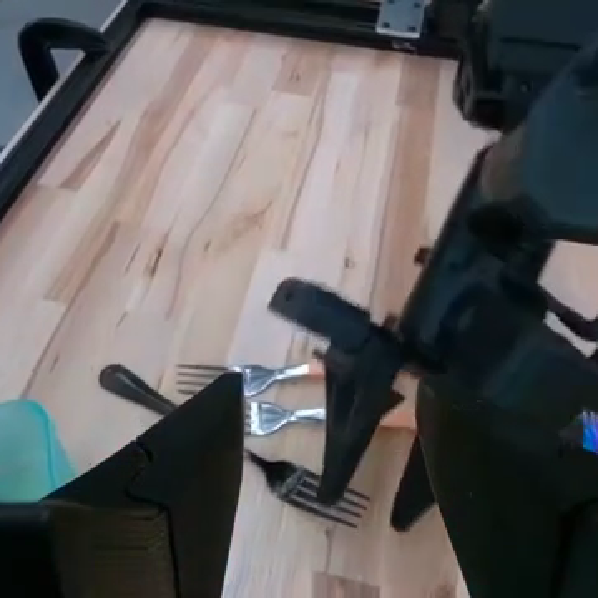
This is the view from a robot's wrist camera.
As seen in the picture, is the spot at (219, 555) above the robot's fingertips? no
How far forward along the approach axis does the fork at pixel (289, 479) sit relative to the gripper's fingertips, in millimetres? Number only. 193
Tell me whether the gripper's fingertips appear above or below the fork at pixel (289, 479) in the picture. above
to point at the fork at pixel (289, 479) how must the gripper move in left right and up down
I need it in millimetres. left 6, down 171
